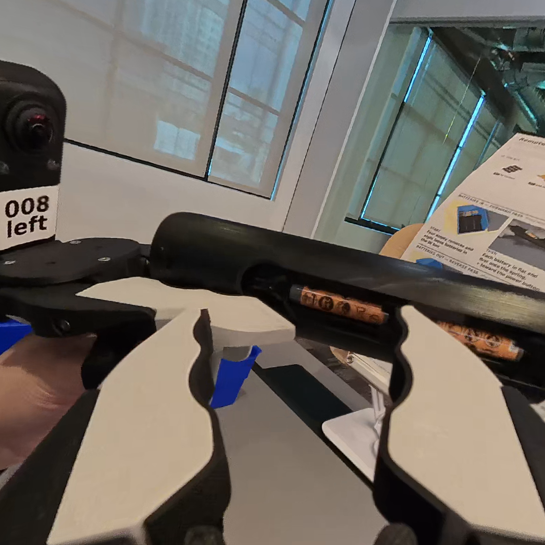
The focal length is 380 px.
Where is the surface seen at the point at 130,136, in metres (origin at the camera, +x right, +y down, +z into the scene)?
(-0.964, -0.888, 2.927)

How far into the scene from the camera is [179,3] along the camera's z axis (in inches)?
111.81

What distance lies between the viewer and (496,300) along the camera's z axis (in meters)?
0.14

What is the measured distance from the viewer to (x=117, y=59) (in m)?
2.74

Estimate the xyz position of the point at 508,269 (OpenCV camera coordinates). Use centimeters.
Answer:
(29.4, 0.2, 44.7)

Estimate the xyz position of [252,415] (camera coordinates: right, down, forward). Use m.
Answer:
(-0.027, 0.225, 0.551)

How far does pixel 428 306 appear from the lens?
0.14 meters

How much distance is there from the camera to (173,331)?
0.11m

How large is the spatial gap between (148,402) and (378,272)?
0.332 feet

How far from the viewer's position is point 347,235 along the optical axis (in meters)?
4.65

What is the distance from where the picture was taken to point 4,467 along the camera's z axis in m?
0.20

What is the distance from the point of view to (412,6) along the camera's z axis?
125.94 inches

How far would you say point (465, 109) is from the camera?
5.13m
